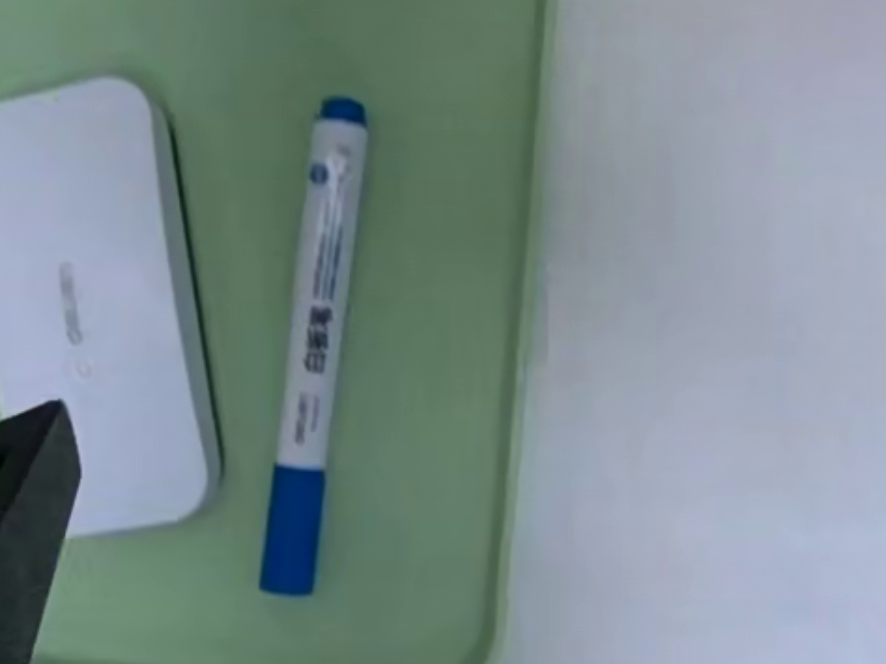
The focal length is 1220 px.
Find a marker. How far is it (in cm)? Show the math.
Pixel: (337, 144)
Opposite edges: (284, 593), (343, 97)
Span in pixels = √((343 − 284)² + (593 − 97)²) = 499 px
Physical span ≈ 14.4 cm
Distance = focal length × physical span / span in pixels = 1220 × 14.4 / 499 = 35.2 cm
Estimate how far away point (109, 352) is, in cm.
34.7
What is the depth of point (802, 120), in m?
0.34
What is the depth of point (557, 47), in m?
0.35
